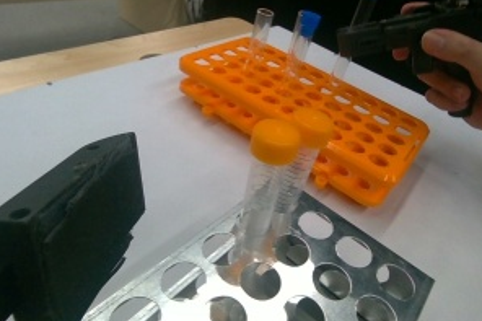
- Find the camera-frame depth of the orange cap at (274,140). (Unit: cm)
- Around 15 cm.
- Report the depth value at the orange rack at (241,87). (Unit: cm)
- Around 34 cm.
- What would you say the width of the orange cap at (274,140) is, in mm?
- Around 20 mm.
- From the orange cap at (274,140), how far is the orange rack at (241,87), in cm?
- Around 20 cm.
